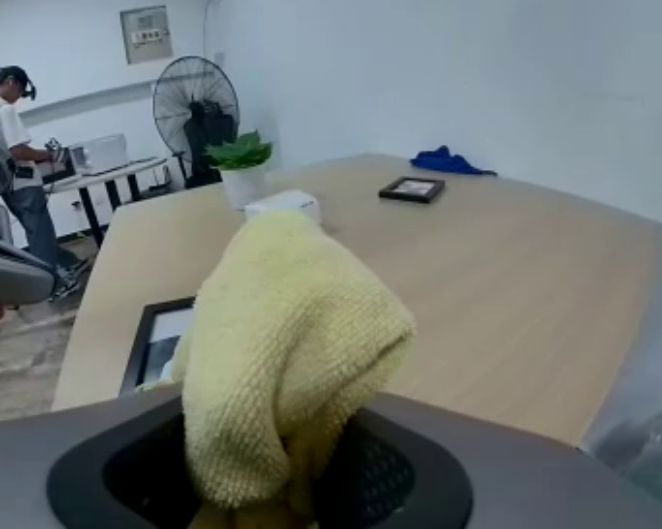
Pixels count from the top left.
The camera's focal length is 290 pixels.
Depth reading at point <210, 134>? Roughly 6.8 feet
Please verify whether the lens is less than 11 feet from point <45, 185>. Yes
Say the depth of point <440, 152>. Roughly 2.9 feet
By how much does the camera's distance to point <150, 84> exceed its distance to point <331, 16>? Roughly 3.7 feet
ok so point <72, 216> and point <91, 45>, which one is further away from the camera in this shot Point <72, 216>
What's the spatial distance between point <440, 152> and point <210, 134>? Roughly 6.2 feet
